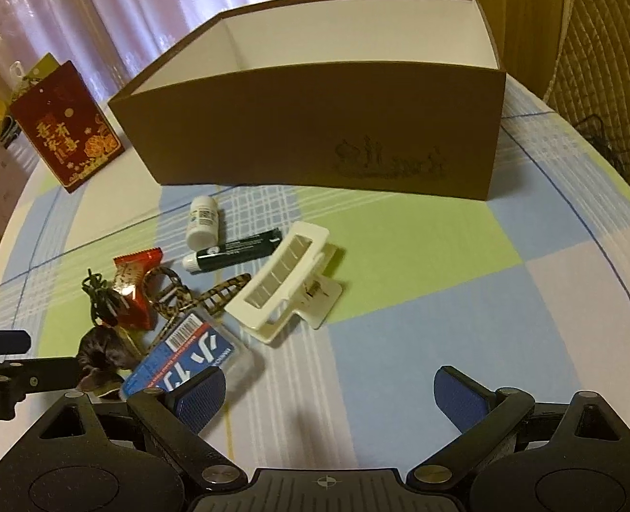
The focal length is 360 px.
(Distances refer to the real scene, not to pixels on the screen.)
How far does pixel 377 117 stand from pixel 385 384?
0.179m

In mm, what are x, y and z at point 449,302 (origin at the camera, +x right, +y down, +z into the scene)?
(89, 30, 227)

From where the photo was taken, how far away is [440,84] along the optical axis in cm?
20.3

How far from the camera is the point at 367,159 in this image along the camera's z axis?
27.7 centimetres

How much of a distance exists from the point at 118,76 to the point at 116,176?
1.205 meters

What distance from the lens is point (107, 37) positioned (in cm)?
110.1

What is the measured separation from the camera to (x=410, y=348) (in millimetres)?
214

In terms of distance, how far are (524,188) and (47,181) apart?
26.88 inches

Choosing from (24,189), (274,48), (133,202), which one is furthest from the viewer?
(24,189)

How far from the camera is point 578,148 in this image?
28.8cm

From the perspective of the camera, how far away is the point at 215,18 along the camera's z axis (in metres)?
0.411

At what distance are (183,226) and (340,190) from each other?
0.152m

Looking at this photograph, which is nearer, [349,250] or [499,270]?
[499,270]

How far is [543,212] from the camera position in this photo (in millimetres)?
252

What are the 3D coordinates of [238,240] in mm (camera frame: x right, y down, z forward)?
(-61, -13, 287)

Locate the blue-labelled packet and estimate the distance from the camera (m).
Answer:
[187, 360], 0.208 m

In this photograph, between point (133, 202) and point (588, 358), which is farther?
point (133, 202)

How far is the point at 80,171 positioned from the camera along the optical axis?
16.89 inches
